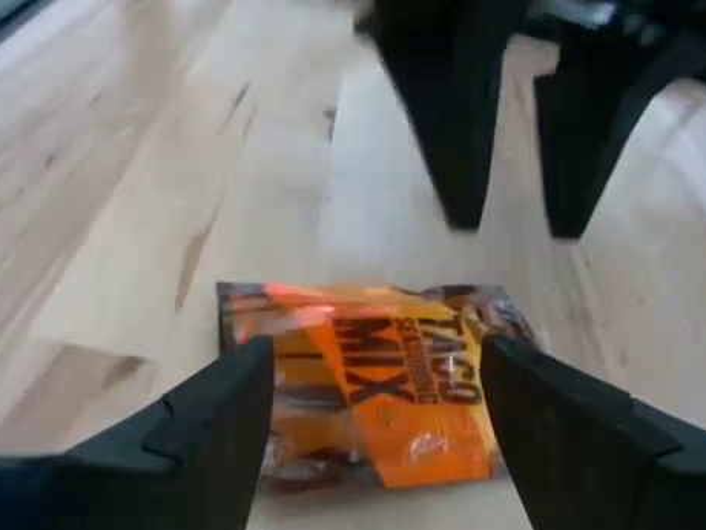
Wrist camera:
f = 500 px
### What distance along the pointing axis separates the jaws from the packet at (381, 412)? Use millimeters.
29

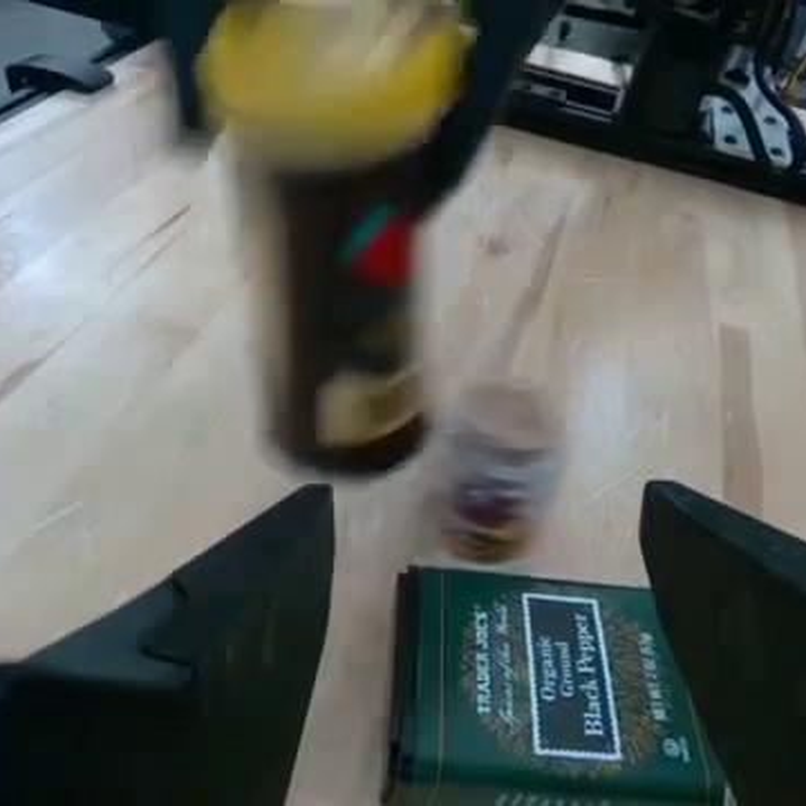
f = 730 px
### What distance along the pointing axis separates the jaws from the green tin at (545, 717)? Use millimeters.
40

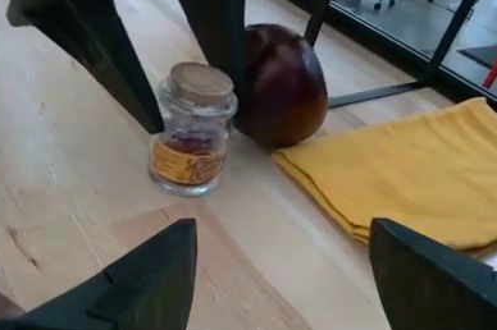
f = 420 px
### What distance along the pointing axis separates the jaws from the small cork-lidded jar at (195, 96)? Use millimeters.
99

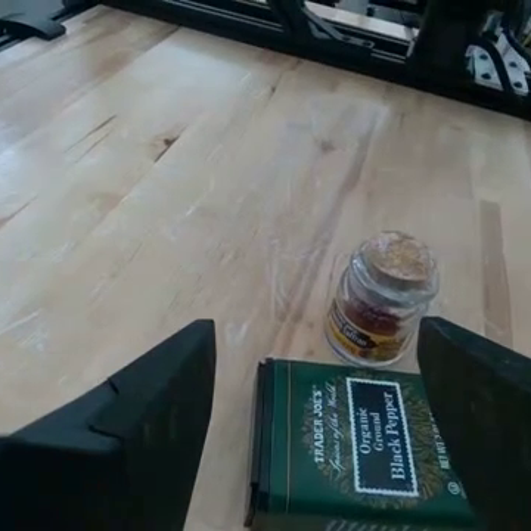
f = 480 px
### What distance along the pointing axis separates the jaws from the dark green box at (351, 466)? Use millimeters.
29

